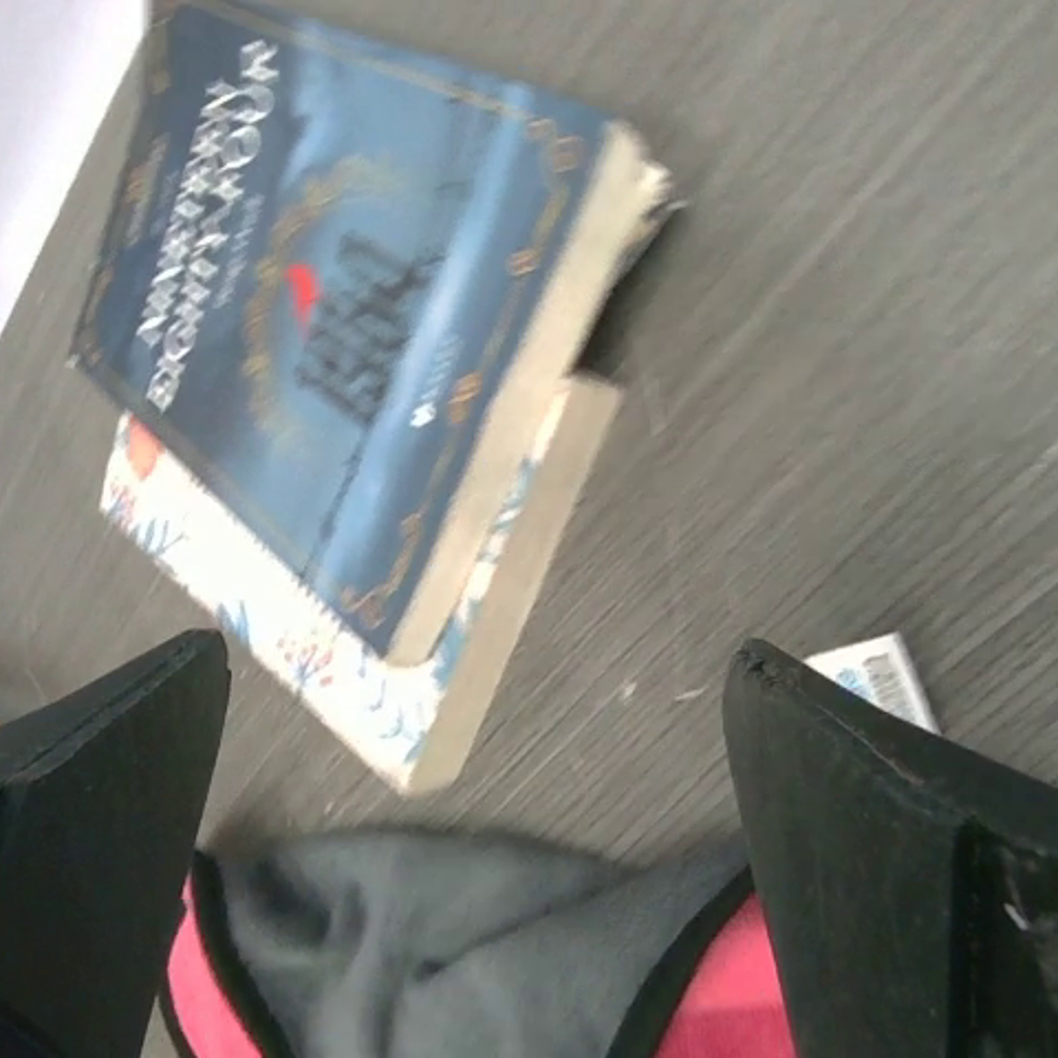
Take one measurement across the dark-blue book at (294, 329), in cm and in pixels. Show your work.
Physical size ~ 14.6 cm
Edges: (210, 488), (440, 58)
Size in the image = sqrt((440 - 210)**2 + (488 - 58)**2) = 488 px
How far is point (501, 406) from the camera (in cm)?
23.0
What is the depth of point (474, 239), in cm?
23.2
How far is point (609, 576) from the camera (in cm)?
25.7
